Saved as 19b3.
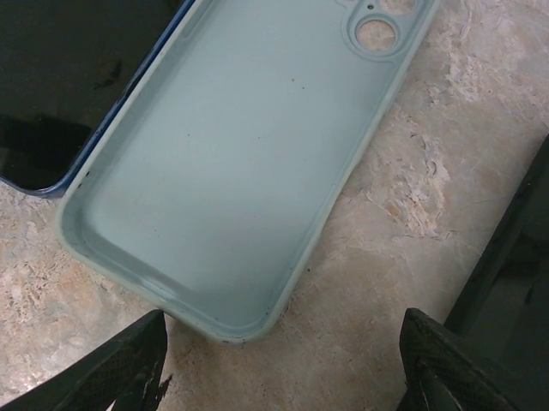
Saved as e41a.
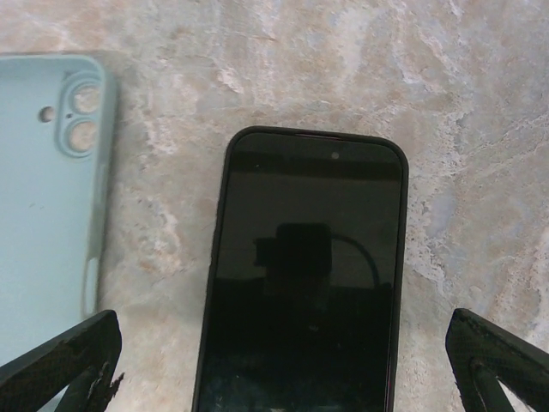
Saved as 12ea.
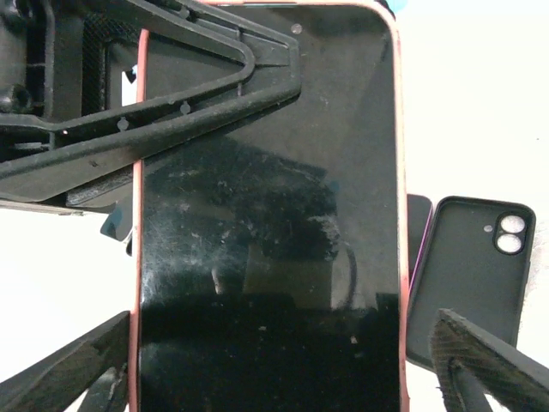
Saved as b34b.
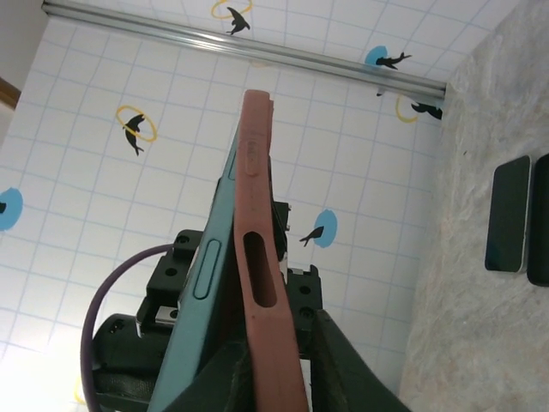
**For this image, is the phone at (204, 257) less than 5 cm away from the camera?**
no

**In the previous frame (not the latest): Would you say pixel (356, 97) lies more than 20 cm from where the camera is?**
no

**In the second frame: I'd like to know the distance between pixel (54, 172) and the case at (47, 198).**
1.2 cm

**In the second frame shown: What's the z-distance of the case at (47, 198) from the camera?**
14.6 cm

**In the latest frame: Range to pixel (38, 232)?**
72.2 cm

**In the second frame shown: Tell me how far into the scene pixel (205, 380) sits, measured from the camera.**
12.6 cm

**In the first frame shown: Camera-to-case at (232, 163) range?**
11.3 cm

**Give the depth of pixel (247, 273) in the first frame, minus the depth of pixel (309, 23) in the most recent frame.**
-57.8 cm

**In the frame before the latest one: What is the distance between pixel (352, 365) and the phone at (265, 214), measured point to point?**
4.5 cm

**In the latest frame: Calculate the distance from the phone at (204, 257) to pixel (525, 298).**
41.8 cm

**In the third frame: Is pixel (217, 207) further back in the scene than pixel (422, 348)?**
no

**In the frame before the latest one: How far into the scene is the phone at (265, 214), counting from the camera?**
9.0 cm

